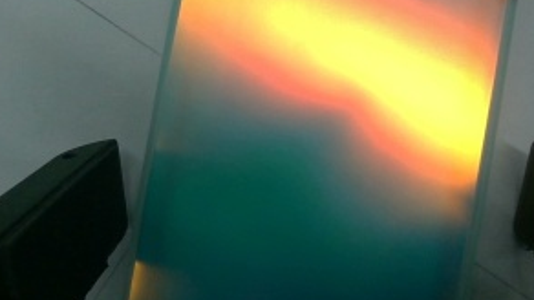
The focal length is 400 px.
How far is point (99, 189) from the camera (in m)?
0.075
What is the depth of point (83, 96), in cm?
10.0
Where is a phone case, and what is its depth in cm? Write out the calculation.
Pixel: (326, 141)
Endpoints: (156, 104), (489, 156)
Span in the image = sqrt((489 - 156)**2 + (156 - 104)**2) = 337 px
True span ~ 8.2 cm
Depth = focal length * true span / span in the image = 400 * 8.2 / 337 = 9.7 cm
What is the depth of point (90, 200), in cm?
7.2
